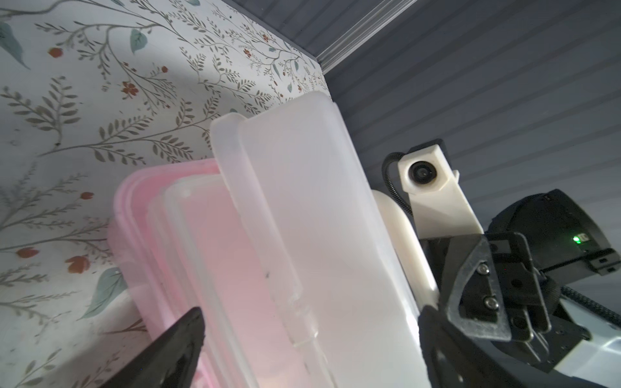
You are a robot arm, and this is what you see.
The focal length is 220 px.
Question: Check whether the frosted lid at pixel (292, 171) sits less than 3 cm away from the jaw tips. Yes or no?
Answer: No

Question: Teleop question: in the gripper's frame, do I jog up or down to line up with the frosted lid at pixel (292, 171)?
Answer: Up

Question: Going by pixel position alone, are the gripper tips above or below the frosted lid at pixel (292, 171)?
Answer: Below

